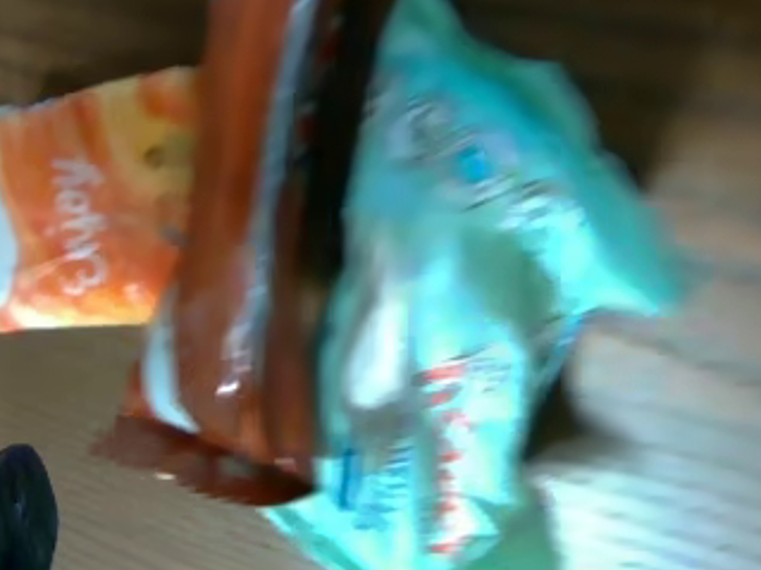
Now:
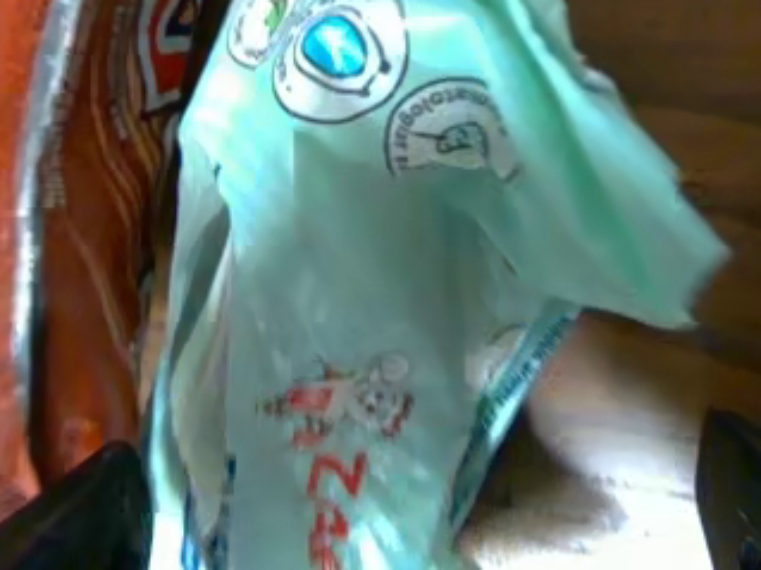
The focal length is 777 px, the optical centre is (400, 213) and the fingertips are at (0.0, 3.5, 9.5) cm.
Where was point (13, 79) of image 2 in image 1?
[244, 160]
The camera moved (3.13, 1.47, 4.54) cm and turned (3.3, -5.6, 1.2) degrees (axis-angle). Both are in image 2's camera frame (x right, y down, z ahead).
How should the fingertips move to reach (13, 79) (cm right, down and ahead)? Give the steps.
Match in image 1: (244, 160)
Lens distortion: small
Corrected for the turn = (244, 160) rotated by (-3.3, 5.6, -1.2) degrees = (321, 208)
Parallax in x = 321 - 13 = 308 px
Pixels from centre = 321 - 400 = -79 px
Depth = (focal length * move right - pixels from centre * move ahead) / parallax = (777 * 3.13 - (-79) * 4.54) / 308 = (2432.01 - (-358.66)) / 308 = 2790.67 / 308 = 9.1 cm
Right of the camera = (x - centre x) * depth / focal length = (13 - 400) * 9.1 / 777 = -4.5 cm
Down from the camera = (y - centre y) * depth / focal length = (79 - 213) * 9.1 / 777 = -1.6 cm
Offset = (right, down, depth) - fingertips = (-4.5, -1.6, 9.1) - (0.0, 3.5, 9.5) = (-4.5, -5.1, -0.4) cm
Is that point where the fingertips would close? no
